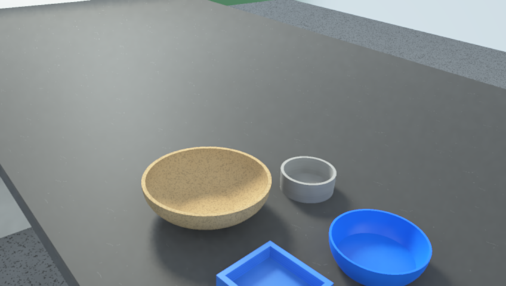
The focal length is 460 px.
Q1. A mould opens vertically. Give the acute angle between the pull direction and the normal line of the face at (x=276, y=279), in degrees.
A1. 0

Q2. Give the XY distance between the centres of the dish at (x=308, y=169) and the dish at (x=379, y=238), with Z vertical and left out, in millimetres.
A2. 151

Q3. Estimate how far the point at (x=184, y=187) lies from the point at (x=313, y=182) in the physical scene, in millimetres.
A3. 174

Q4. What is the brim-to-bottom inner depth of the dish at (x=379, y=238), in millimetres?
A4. 26

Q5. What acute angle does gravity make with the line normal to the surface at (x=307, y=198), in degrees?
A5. 88

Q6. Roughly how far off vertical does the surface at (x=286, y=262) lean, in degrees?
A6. 0

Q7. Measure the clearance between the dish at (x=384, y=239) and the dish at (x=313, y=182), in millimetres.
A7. 62

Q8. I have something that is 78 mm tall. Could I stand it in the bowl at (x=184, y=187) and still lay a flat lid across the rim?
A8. no

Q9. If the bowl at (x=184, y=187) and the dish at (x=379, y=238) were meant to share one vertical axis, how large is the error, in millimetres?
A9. 205

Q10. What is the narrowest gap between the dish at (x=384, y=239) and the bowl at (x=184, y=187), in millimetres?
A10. 78

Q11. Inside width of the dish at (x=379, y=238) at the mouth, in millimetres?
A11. 100

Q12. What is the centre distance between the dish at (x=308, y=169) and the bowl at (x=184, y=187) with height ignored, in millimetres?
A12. 139

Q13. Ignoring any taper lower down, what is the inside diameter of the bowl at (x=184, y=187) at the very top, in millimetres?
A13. 144

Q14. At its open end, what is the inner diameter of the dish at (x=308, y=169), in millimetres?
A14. 66

